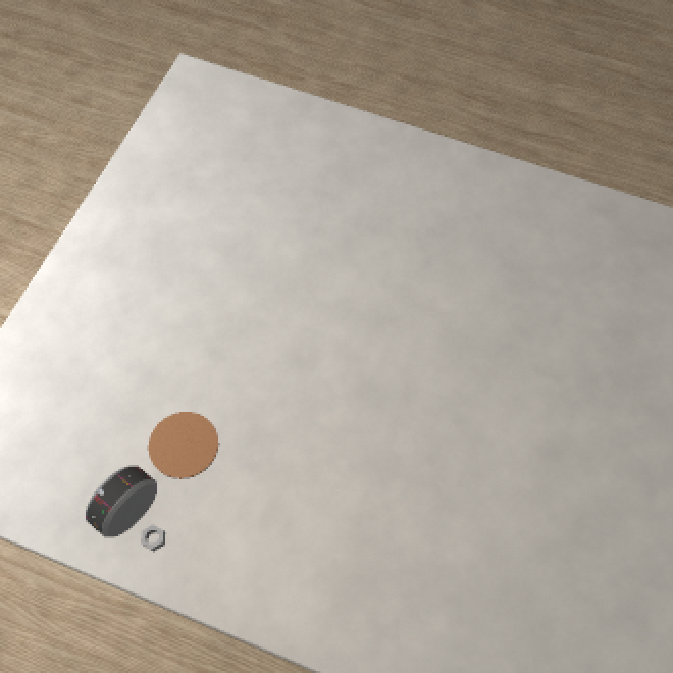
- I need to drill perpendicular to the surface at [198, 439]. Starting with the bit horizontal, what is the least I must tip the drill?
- around 90 degrees
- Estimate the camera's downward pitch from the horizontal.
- around 63 degrees
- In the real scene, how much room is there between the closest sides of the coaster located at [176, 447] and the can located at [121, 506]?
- around 2.6 cm
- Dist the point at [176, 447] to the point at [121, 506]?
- around 12.6 cm
